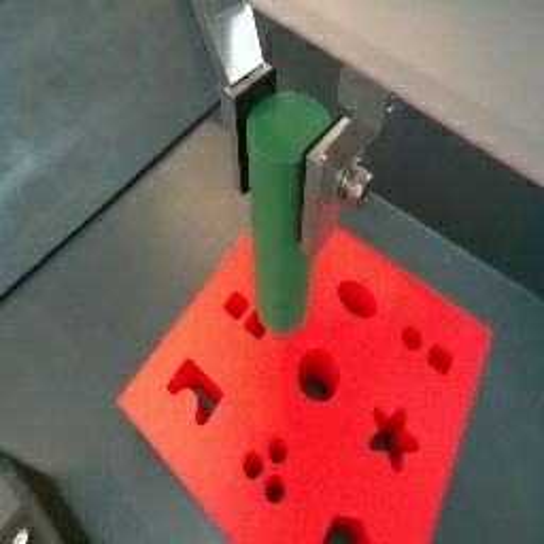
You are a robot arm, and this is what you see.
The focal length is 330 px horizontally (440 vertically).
Tell me the depth offset from the spot at 300,491 to the spot at 358,343.
A: 5.1 centimeters
B: 7.5 centimeters
A
How far away from the viewer does the spot at 217,338 sit?
A: 12.6 centimeters
B: 8.4 centimeters
C: 28.9 centimeters
D: 19.1 centimeters
C
Quick one: depth of the spot at 366,56?
A: 15.8 centimeters
B: 3.7 centimeters
C: 7.6 centimeters
D: 32.6 centimeters
C
